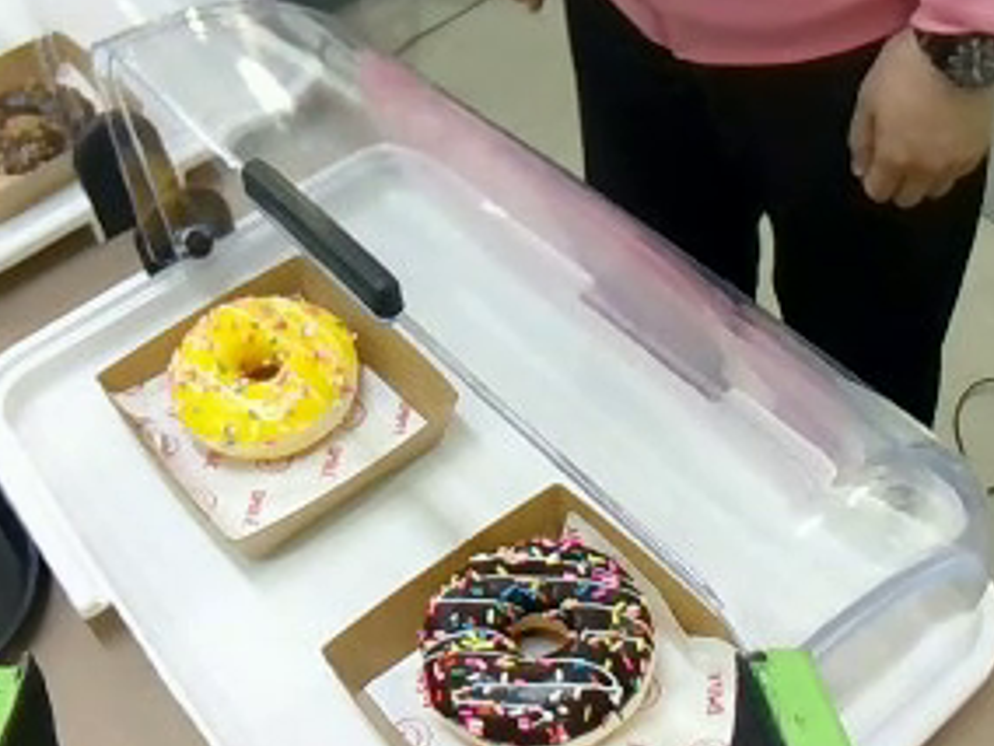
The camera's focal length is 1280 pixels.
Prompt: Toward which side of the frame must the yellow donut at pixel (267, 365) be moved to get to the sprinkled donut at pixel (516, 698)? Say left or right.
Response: right

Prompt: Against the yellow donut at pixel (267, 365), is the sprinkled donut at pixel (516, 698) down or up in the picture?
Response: down

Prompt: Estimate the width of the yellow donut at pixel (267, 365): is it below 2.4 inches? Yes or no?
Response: no

